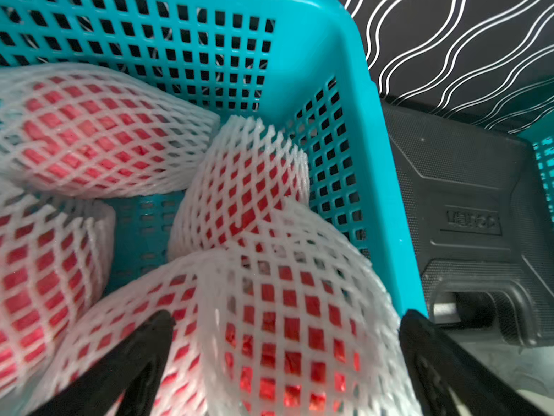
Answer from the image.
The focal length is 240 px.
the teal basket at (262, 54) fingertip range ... 156 mm.
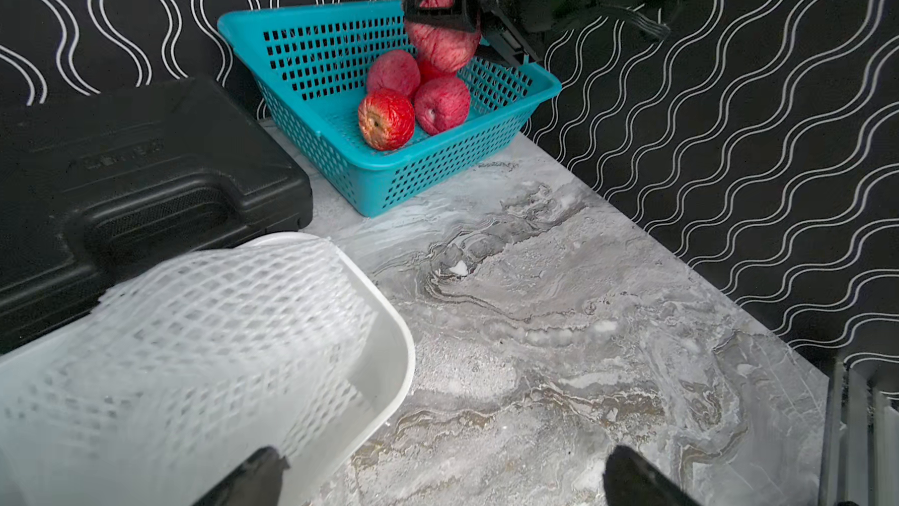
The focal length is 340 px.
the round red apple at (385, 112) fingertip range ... 402 mm.
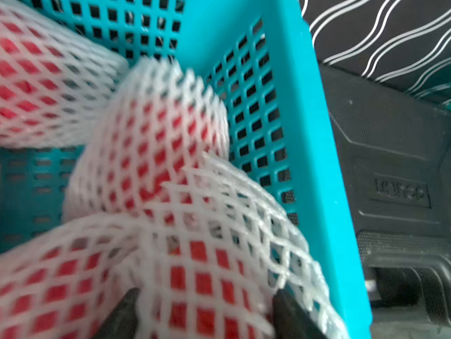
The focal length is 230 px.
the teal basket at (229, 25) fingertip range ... 153 mm.
